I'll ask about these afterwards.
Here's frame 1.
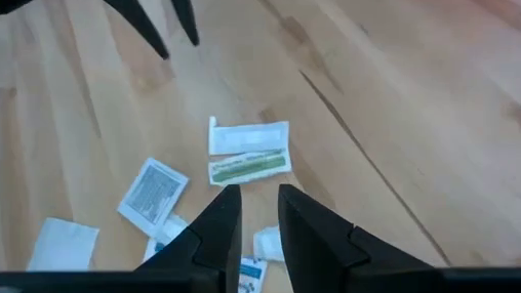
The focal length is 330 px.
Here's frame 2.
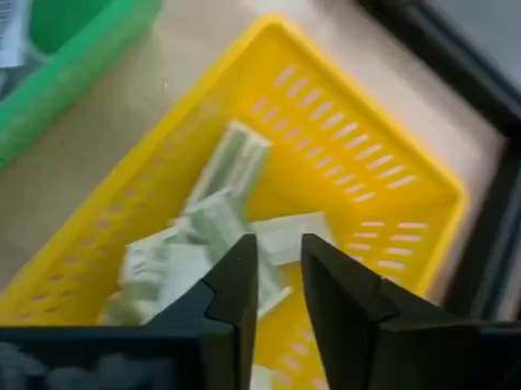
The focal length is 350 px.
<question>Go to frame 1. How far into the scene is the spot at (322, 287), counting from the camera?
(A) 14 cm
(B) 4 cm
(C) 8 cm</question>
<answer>C</answer>
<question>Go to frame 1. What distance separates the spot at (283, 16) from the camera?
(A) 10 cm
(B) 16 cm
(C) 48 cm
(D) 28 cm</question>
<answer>D</answer>
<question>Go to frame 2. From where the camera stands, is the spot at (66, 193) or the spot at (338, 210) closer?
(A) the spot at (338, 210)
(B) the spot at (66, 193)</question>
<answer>B</answer>
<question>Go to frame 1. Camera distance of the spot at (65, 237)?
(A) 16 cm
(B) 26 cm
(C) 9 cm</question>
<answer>B</answer>
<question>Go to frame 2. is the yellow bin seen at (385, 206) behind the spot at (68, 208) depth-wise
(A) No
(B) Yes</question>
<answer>B</answer>
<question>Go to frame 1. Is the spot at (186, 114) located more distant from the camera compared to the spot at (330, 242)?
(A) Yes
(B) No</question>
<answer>A</answer>
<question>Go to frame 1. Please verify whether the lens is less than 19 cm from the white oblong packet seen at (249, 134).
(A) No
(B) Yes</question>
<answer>A</answer>
